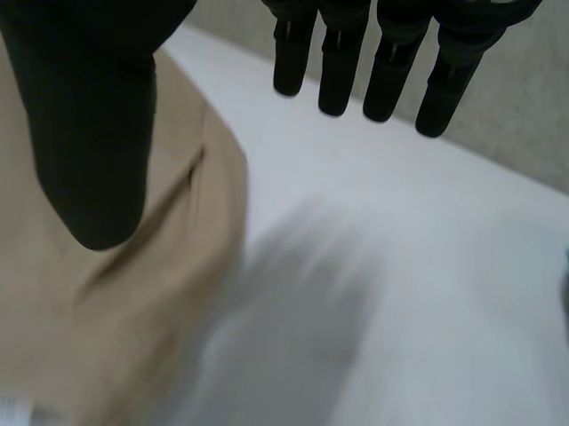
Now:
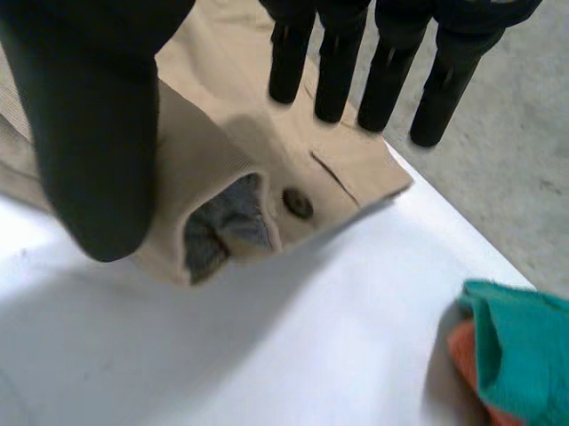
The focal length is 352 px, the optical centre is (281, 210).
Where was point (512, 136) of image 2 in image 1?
[563, 96]
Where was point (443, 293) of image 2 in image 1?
[552, 270]
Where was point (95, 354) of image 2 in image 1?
[361, 399]
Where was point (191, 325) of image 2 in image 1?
[398, 363]
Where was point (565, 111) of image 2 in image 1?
out of view
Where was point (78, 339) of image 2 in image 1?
[348, 393]
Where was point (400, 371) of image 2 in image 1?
[548, 351]
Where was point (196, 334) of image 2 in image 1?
[404, 368]
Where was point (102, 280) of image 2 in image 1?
[336, 351]
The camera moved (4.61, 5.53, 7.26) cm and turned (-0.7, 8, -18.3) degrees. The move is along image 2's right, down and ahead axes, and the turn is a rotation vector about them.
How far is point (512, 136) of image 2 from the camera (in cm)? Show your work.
In image 1: (563, 96)
Lens distortion: small
Corrected for the turn = (563, 96) rotated by (0.7, -8, 18.3) degrees = (510, 181)
Parallax in y = 181 - 136 = 45 px
Pixels from centre = 181 - 210 = -29 px
Depth = (focal length * move down - pixels from centre * move ahead) / parallax = (352 * 5.53 - (-29) * 7.26) / 45 = (1946.56 - (-210.54)) / 45 = 2157.1 / 45 = 47.9 cm
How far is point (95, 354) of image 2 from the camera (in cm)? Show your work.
In image 1: (361, 399)
Lens distortion: small
Corrected for the turn = (361, 399) rotated by (0.7, -8, 18.3) degrees = (250, 399)
Parallax in x = 250 - 95 = 155 px
Pixels from centre = 250 - 281 = -31 px
Depth = (focal length * move right - pixels from centre * move ahead) / parallax = (352 * 4.61 - (-31) * 7.26) / 155 = (1622.72 - (-225.06)) / 155 = 1847.78 / 155 = 11.9 cm
